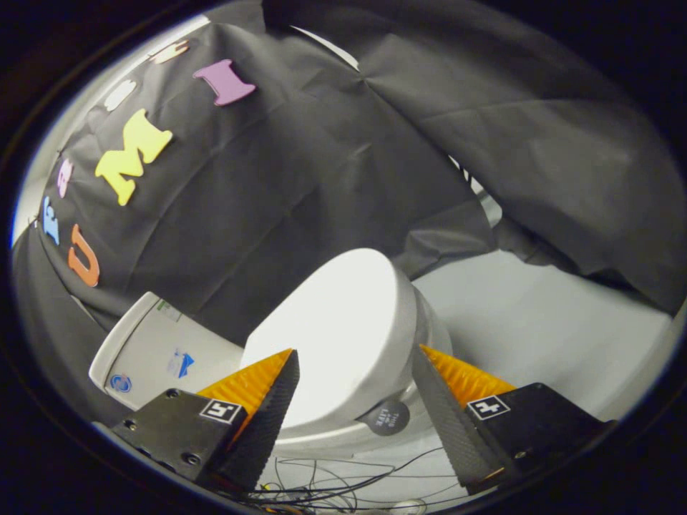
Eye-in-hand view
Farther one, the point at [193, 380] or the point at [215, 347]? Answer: The point at [215, 347].
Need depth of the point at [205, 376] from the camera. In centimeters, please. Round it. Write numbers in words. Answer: Thirty-nine centimetres.
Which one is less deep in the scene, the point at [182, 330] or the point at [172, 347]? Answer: The point at [172, 347].
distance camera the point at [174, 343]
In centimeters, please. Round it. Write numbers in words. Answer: Forty centimetres.
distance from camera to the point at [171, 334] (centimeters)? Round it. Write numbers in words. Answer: Forty-one centimetres.
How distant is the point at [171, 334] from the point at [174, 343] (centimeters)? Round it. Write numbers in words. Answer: Three centimetres.
